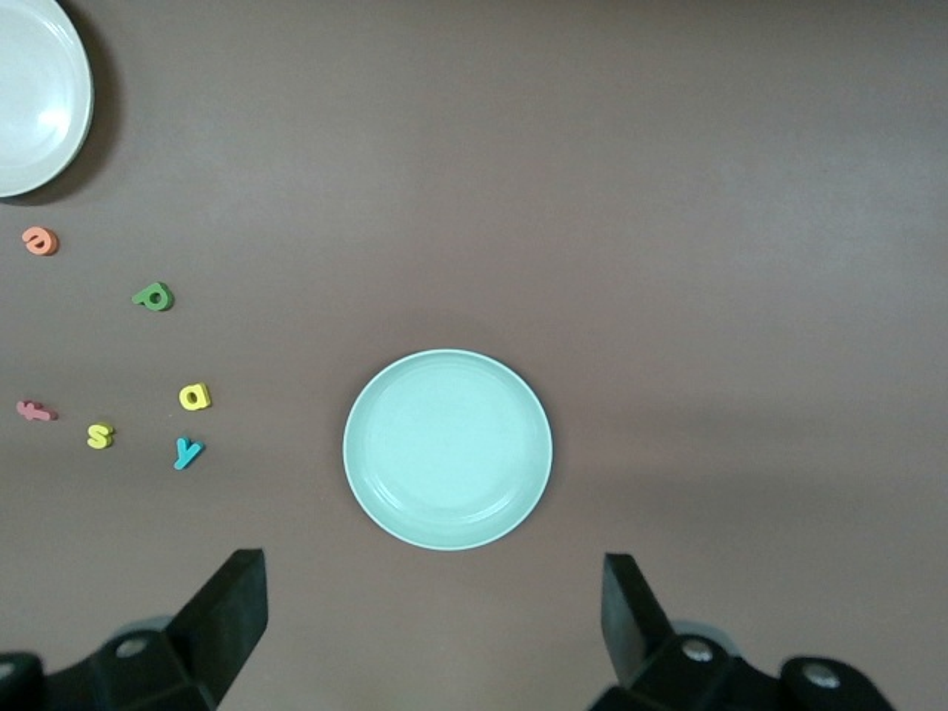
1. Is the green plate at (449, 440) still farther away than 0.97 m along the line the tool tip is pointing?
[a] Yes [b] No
b
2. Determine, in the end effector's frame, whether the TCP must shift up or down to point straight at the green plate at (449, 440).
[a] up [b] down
b
